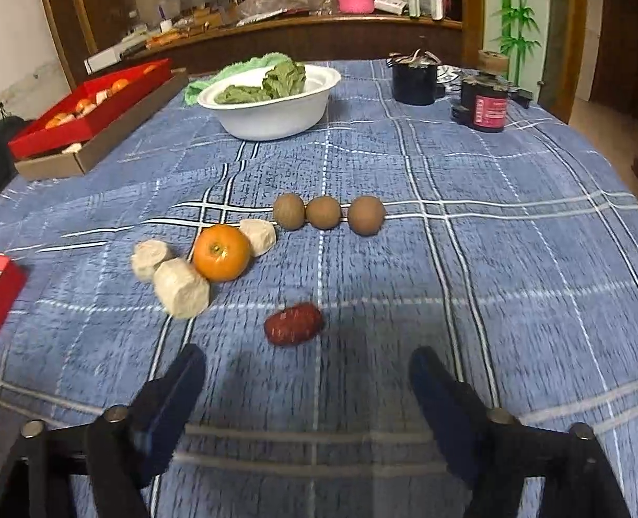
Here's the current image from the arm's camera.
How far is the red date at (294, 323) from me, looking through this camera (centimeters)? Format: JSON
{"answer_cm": 14.6}
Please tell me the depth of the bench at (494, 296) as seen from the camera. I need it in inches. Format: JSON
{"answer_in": 6.3}
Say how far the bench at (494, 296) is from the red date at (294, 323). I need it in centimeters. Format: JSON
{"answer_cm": 11.1}
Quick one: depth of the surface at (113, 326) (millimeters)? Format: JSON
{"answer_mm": 168}
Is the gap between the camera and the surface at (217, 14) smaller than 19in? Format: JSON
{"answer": false}
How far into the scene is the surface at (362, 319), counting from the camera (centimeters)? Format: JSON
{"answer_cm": 16.0}
